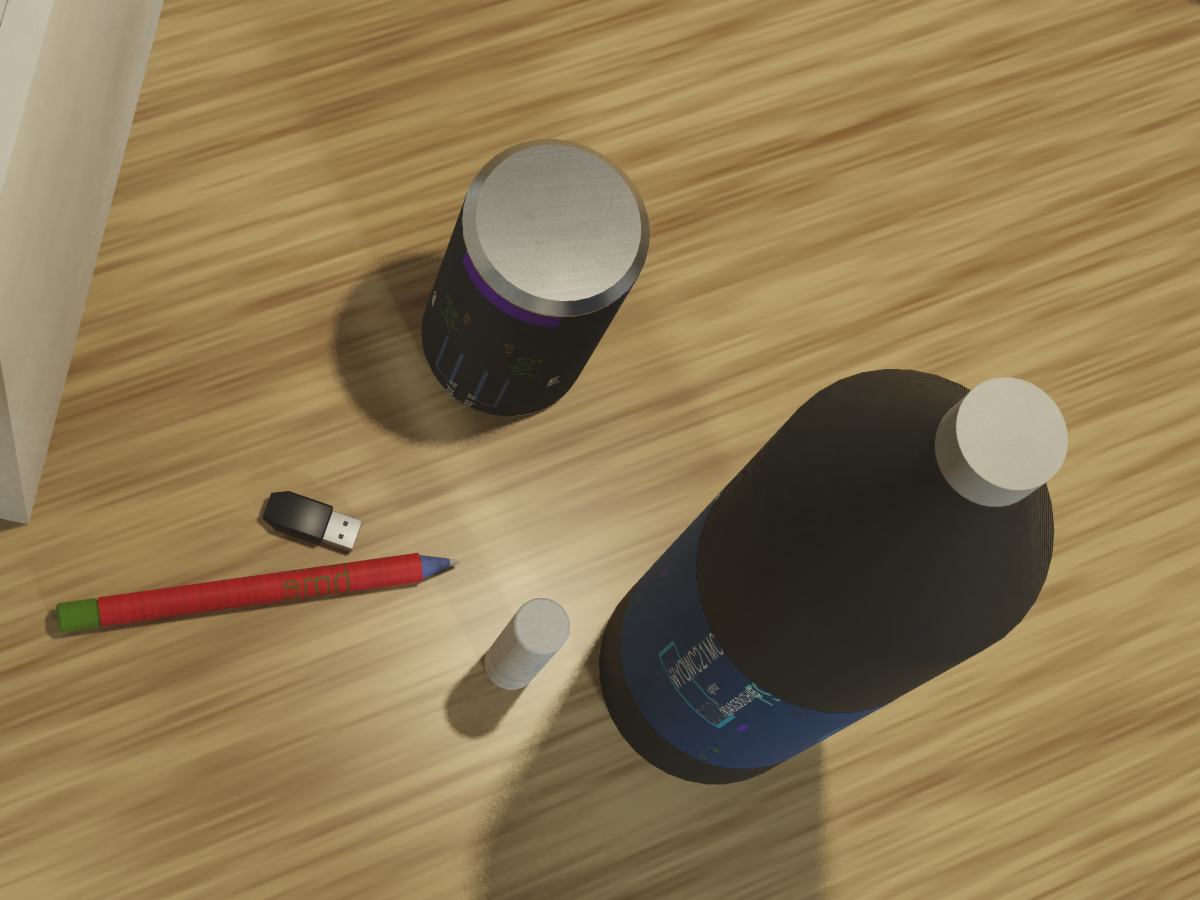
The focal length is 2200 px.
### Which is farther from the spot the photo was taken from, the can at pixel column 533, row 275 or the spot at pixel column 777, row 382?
It's the spot at pixel column 777, row 382.

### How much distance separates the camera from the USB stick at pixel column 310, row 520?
Maybe 82.8 cm.

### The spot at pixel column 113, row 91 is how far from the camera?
Around 77.8 cm.

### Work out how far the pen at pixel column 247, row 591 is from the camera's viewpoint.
I'd say 81.2 cm.

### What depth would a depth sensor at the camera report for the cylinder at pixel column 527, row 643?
Looks like 76.8 cm.

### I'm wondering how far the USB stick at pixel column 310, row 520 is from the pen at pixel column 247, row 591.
Estimated: 3.7 cm.

